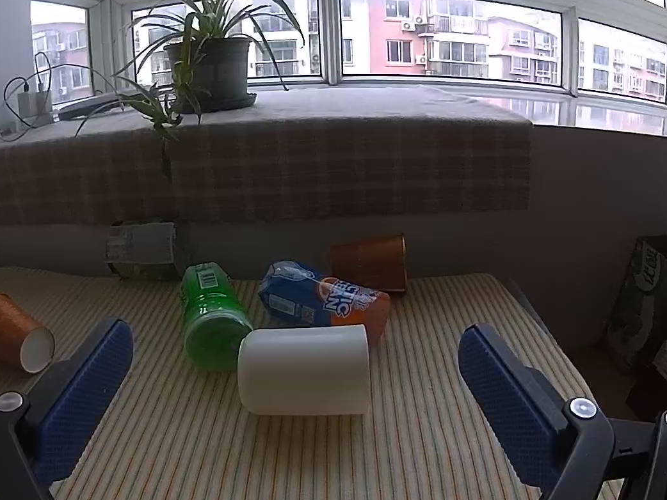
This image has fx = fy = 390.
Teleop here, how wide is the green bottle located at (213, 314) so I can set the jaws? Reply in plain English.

Approximately 5.8 cm.

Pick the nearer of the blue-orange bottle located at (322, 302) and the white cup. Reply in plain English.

Looks like the white cup.

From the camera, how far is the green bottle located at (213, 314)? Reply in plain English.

Roughly 32.5 cm from the viewpoint.

